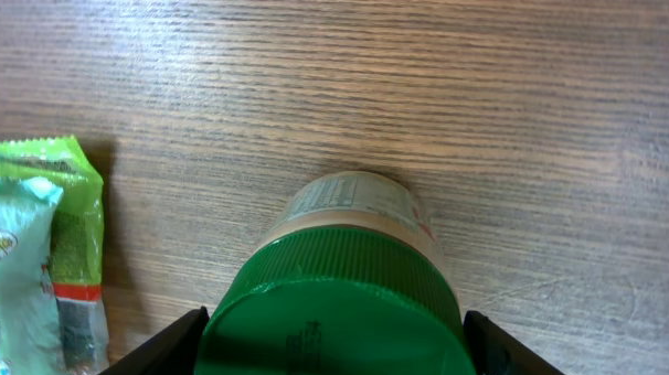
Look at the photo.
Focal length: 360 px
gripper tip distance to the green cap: 0.024 m
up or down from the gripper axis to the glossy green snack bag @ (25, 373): down
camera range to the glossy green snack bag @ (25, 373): 0.159 m
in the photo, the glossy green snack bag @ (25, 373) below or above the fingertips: below
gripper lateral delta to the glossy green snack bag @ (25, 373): left by 0.139 m
